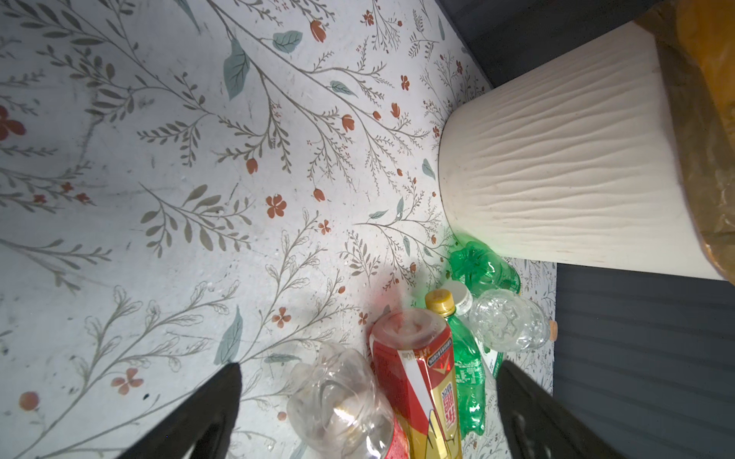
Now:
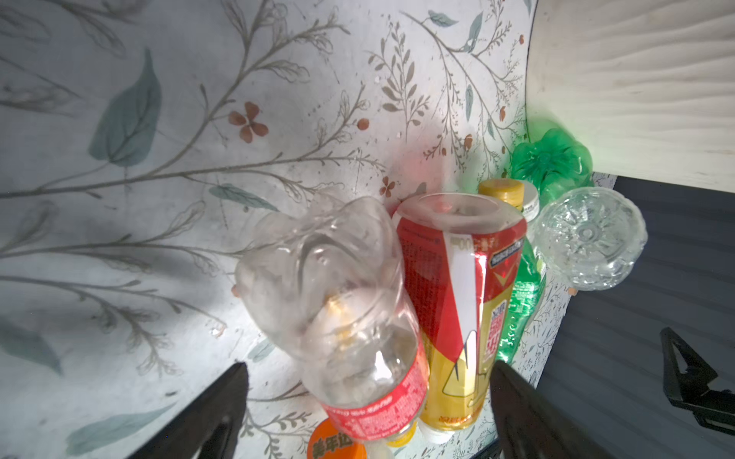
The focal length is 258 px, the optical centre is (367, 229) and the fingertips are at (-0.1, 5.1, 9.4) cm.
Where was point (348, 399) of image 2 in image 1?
out of view
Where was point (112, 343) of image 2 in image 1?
out of view
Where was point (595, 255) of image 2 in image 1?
[510, 336]
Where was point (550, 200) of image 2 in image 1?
[478, 293]
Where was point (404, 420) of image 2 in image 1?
out of view
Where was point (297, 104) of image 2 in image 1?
[304, 297]
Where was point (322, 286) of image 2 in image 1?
[331, 401]
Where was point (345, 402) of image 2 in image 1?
out of view
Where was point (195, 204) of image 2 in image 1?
[257, 371]
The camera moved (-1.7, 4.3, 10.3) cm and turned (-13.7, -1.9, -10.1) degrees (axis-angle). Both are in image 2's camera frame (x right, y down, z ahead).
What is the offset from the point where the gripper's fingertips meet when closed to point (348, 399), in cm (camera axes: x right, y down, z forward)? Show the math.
In image 1: out of view, so can't triangulate
Depth by eye: about 10.3 cm
Right of the camera: about -0.8 cm
Down from the camera: about 6.3 cm
From the fingertips = (right, down, depth) - fingertips = (-0.8, 6.3, 10.3) - (-0.1, 5.1, 9.4) = (-0.7, 1.2, 0.9) cm
Between the fingers? maybe
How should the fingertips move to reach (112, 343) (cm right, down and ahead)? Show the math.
In image 1: out of view, so can't triangulate
Depth by eye: about 9.4 cm
Right of the camera: about -9.3 cm
Down from the camera: about 3.9 cm
From the fingertips = (right, down, depth) - fingertips = (-9.3, 3.9, 9.4) - (-0.1, 5.1, 9.4) = (-9.2, -1.2, 0.0) cm
Between the fingers? no
